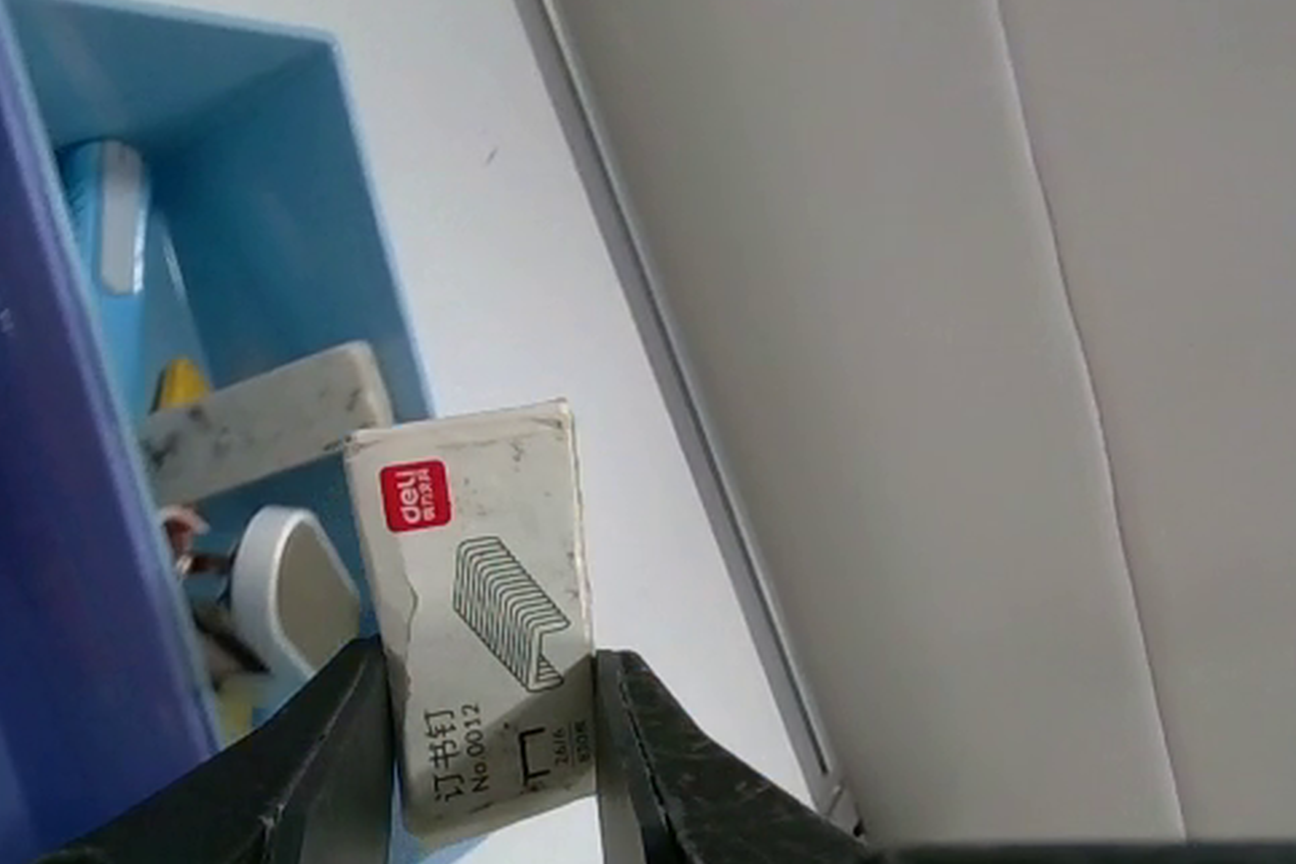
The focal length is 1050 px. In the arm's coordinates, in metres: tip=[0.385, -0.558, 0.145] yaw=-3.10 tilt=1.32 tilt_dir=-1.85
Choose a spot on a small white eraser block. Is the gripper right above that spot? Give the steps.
Small white eraser block: at (468, 511)
Spot straight below the gripper: (497, 665)
Gap right in the image: about -0.018 m
Gap up in the image: about 0.016 m
Image right, in the arm's axes = (cos(yaw), sin(yaw)) = (cos(-3.10), sin(-3.10)) = (-0.999, -0.042)
Image up, in the arm's axes = (-sin(yaw), cos(yaw)) = (0.042, -0.999)
Move = gap right * image right + gap up * image up = -0.018 * (-0.999, -0.042) + 0.016 * (0.042, -0.999) = (0.019, -0.015) m
Goal = tip + move = (0.385, -0.558) + (0.019, -0.015) = (0.404, -0.573) m
Distance to move = sqrt(0.019^2 + (-0.015)^2) = 0.024 m
Lined up (within 0.02 m)? 0.024 >= 0.02, so no
